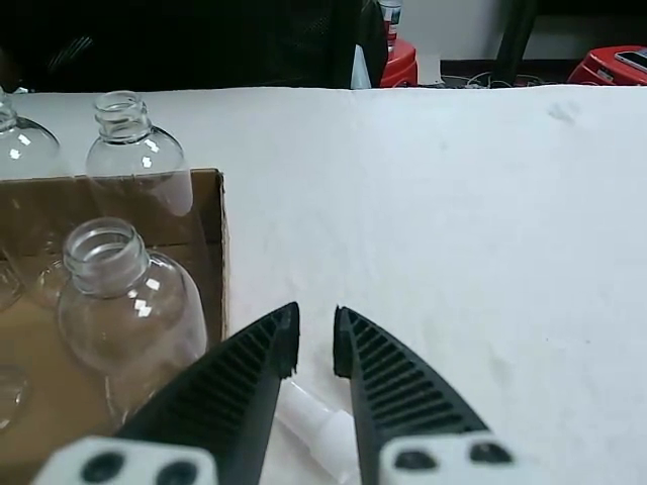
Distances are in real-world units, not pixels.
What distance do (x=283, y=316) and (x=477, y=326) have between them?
162 mm

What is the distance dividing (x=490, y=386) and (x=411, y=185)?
0.552 feet

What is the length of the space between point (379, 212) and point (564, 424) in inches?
6.77

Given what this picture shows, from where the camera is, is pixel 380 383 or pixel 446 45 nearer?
pixel 380 383

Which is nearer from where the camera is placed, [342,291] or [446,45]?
[342,291]

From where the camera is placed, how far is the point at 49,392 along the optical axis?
0.723 feet

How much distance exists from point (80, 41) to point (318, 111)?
35.0cm

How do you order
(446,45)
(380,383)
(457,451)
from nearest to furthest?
1. (457,451)
2. (380,383)
3. (446,45)

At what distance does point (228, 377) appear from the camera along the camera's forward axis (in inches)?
3.96

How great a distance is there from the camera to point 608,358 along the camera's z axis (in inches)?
9.76

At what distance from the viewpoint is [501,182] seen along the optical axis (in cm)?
35.9

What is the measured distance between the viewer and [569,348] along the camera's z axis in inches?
9.92

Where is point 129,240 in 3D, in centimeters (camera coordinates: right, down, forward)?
(-6.0, -0.1, 13.3)

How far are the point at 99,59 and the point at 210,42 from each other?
141 mm

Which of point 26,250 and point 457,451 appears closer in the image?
point 457,451

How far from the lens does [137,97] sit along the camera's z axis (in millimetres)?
194

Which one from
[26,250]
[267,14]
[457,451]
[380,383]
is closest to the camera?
[457,451]

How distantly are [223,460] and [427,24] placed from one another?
2260mm

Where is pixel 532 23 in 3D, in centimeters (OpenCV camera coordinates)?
(81.2, -90.2, 188.0)

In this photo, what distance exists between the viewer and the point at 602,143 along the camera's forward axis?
0.405 metres

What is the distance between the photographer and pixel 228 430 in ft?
0.275

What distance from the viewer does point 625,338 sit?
10.13 inches

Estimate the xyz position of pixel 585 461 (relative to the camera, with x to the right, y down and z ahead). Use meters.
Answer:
(0.115, 0.100, 0.208)
